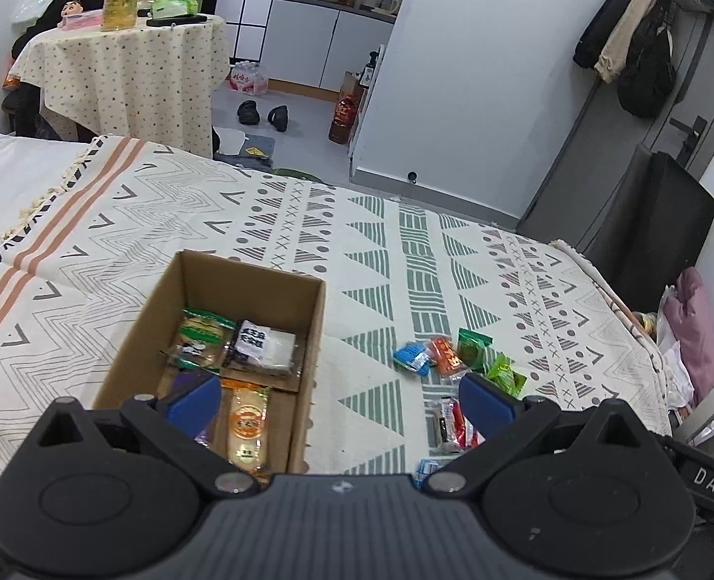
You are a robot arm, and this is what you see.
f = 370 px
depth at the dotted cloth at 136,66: 56.5 cm
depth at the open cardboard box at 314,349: 28.1 cm
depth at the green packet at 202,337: 33.6 cm
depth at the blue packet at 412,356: 40.9 cm
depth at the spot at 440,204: 169.4 cm
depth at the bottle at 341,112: 178.2 cm
